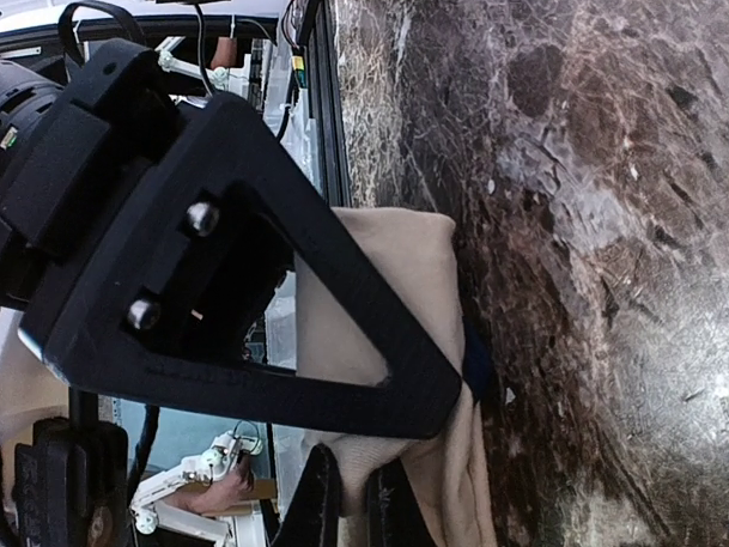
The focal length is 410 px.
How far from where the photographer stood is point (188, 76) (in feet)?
3.108

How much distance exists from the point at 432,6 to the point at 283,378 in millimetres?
117

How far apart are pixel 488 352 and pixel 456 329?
10mm

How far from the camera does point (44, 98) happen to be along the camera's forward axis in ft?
0.302

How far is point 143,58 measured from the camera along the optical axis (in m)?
0.065

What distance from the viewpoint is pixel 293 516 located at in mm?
63

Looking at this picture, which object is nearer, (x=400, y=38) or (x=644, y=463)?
(x=644, y=463)

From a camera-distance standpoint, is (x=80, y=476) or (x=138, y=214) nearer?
(x=138, y=214)

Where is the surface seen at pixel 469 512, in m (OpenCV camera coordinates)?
(0.026, 0.058, 0.086)

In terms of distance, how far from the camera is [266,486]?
0.817 m

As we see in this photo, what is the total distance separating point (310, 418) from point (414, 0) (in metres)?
0.136

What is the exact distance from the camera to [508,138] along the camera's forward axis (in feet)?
0.273

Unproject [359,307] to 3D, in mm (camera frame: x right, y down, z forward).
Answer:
(-1, 6, 76)

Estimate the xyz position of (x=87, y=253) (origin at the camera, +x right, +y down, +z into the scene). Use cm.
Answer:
(-4.8, -0.4, 6.0)

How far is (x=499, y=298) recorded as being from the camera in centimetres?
8.8

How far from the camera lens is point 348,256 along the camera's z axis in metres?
0.076

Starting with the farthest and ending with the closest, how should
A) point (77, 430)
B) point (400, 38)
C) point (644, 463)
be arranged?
point (400, 38), point (77, 430), point (644, 463)

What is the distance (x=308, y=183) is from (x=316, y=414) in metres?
0.043

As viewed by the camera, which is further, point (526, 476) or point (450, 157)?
point (450, 157)

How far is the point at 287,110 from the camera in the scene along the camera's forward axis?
38.6 cm

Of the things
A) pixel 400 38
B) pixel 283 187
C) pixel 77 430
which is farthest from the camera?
pixel 400 38

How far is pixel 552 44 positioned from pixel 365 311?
0.211ft

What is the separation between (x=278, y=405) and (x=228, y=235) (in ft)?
0.114
